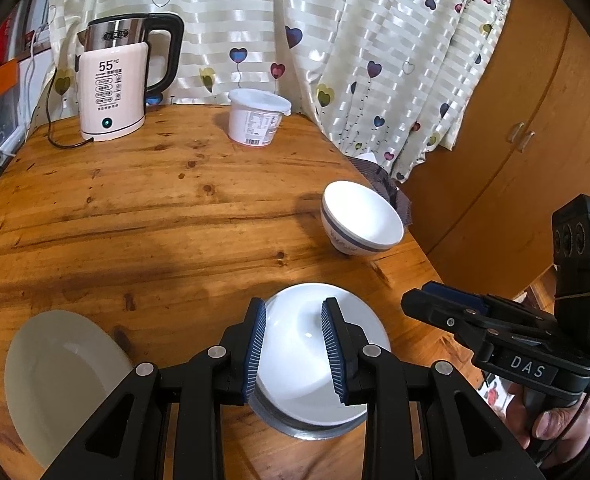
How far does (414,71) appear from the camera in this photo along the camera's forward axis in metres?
0.638

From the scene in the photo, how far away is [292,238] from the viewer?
1.002 ft

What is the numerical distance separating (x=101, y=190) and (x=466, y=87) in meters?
1.127

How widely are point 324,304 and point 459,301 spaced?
11.9 cm

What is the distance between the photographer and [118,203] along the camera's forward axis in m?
0.247

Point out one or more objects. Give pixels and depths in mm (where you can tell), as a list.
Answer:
- metal dish (313, 431): 131 mm
- white lidded tub (257, 115): 372 mm
- blue band (350, 239)
- electric kettle (114, 85): 257 mm
- white plate (293, 374)
- round wooden table (155, 215): 258 mm

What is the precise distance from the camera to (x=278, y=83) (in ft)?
1.954

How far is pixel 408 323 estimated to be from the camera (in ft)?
0.904

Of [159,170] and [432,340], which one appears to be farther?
[159,170]

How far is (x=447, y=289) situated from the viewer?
0.534 feet

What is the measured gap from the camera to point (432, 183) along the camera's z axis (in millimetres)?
917

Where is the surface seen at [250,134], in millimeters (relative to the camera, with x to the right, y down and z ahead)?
(-80, -190, 403)

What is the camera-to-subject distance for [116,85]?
0.260 meters

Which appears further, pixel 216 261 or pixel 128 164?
pixel 128 164

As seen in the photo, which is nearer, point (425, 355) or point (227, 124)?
point (425, 355)

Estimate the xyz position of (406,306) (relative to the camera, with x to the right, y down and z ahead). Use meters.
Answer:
(0.075, 0.044, 0.146)

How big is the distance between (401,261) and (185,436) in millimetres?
364

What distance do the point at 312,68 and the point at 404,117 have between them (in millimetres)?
479
